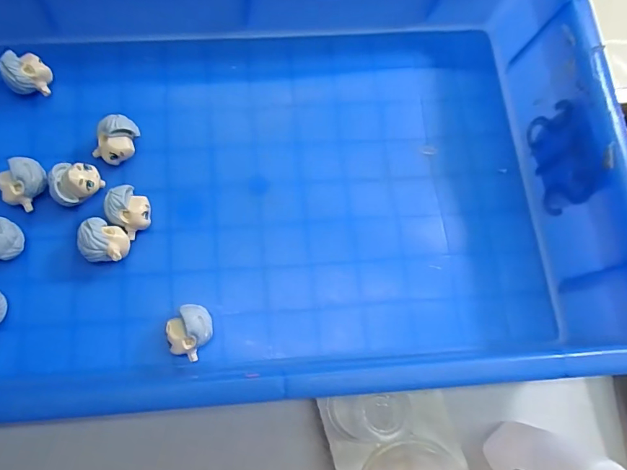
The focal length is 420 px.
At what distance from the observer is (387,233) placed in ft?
0.884

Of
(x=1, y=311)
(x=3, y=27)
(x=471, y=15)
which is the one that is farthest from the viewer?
(x=471, y=15)

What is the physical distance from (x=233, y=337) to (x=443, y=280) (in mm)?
128

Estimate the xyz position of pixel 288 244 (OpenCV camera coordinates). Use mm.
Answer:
(-17, 6, 258)

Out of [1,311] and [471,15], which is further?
[471,15]

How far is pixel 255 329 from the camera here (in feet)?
0.786

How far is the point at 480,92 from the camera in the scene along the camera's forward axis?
310mm

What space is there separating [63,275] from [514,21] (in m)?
0.325

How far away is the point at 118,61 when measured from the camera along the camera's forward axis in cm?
27.7

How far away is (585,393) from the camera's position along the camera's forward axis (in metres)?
0.265

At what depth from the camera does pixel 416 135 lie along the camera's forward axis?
0.292 metres

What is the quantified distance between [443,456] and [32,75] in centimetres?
32.1

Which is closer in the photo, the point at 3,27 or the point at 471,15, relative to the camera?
the point at 3,27

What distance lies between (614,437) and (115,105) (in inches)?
14.04

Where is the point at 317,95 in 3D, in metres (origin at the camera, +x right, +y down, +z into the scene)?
(0.000, -0.092, 0.290)

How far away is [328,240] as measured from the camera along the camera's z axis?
263 millimetres

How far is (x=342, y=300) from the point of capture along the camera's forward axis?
254mm

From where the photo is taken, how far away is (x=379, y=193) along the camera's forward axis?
0.913 feet

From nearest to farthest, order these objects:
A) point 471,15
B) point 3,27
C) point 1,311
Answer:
point 1,311, point 3,27, point 471,15

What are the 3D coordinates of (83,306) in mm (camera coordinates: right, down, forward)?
(-133, 41, 227)

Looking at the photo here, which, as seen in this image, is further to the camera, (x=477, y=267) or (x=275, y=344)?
(x=477, y=267)

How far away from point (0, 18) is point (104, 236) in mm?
157

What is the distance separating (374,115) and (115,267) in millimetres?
191
